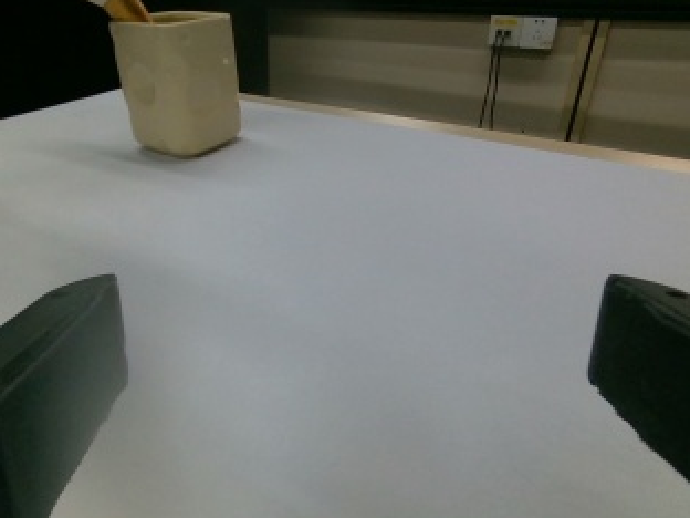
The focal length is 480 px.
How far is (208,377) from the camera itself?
19.6 cm

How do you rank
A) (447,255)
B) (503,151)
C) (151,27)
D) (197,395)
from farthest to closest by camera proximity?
(503,151)
(151,27)
(447,255)
(197,395)

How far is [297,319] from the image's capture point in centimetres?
22.8

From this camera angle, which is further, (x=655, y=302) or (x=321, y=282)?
(x=321, y=282)

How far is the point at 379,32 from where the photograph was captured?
4.836 feet

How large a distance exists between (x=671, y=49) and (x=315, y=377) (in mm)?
1415

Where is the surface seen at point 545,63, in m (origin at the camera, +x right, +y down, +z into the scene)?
(0.542, -0.533, 1.339)

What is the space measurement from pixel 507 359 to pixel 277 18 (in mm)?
1643

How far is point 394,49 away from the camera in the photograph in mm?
1481

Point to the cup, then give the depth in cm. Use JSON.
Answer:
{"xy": [178, 83], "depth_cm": 37.4}

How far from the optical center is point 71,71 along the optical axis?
2.948 feet

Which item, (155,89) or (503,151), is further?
(503,151)

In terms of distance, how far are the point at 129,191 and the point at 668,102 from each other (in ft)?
4.576

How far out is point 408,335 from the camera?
21.9cm

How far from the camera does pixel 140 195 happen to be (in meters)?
0.347

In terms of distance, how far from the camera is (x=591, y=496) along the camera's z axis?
0.155 metres

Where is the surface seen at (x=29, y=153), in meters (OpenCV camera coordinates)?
(-0.296, -0.099, 0.430)

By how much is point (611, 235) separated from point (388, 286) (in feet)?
0.484
